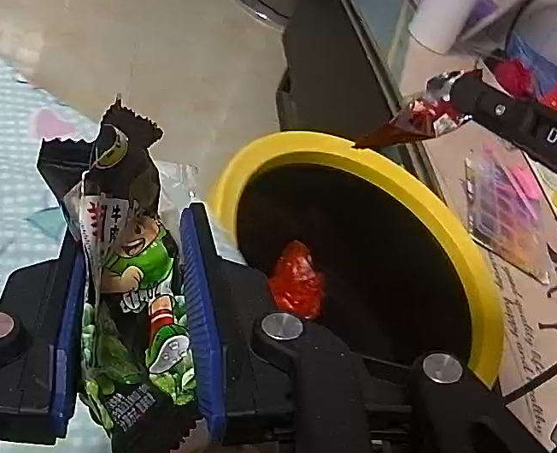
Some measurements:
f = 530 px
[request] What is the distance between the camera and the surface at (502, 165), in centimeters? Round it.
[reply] ~73 cm
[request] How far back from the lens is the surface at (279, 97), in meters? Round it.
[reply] ~1.42 m
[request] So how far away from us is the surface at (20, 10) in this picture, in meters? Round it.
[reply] ~1.22 m
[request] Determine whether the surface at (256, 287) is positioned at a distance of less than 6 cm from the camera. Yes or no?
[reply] no
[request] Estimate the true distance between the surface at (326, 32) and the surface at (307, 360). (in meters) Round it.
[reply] ~1.11 m
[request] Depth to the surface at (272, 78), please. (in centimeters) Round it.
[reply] ~153 cm
